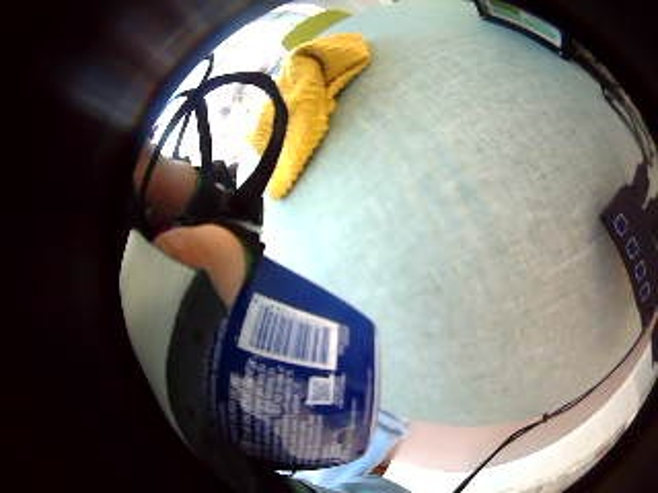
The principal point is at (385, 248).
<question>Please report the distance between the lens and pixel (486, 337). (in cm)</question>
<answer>Approximately 10.1 cm.</answer>
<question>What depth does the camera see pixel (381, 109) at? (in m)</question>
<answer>Approximately 0.118 m.</answer>
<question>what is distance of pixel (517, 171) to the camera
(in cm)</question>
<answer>Approximately 7.9 cm.</answer>
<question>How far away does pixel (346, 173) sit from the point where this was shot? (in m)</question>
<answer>Approximately 0.142 m.</answer>
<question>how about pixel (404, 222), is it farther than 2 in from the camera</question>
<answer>Yes.</answer>
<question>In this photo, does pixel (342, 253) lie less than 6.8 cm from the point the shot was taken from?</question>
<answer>No.</answer>
